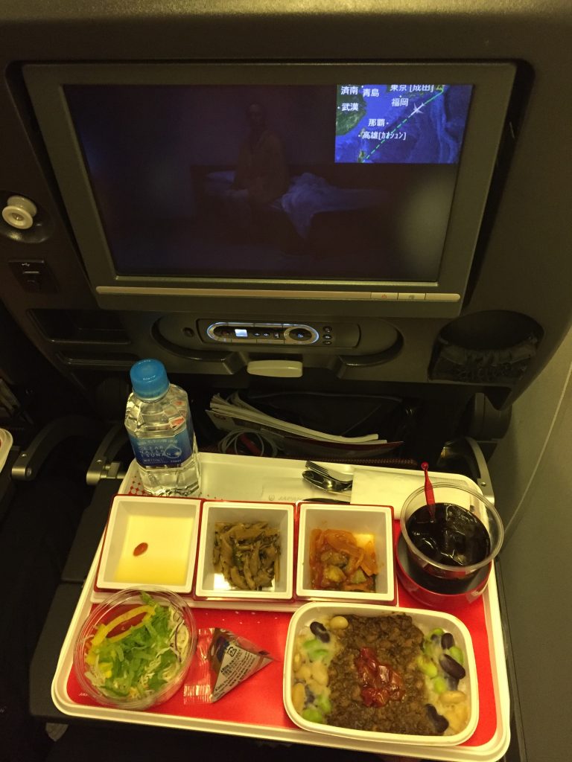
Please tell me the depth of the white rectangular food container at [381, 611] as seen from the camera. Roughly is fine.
65 cm

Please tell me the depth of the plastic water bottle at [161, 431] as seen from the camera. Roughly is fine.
70 cm

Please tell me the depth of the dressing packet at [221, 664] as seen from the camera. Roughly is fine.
64 cm

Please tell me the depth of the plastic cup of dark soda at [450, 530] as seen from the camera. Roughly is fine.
68 cm

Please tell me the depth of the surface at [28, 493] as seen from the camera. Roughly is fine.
89 cm

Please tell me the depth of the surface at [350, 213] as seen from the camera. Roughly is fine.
59 cm

